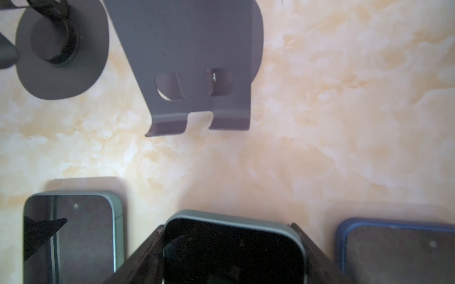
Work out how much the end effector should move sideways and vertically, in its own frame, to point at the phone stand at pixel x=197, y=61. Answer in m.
0.013 left / 0.085 up
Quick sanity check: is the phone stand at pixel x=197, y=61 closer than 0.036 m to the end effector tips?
No
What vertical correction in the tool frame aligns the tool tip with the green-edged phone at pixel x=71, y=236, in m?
0.012 down
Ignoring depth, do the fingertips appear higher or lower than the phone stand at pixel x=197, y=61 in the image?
Lower
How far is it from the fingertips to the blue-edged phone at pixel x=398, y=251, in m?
0.091
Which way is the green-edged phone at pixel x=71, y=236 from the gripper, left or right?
left
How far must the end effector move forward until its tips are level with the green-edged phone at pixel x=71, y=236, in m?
0.007
